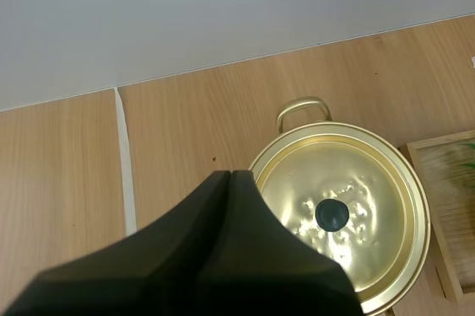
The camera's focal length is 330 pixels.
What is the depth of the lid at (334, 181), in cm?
28.4
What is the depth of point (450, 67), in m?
0.408
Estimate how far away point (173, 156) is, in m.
0.391
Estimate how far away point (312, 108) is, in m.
0.401
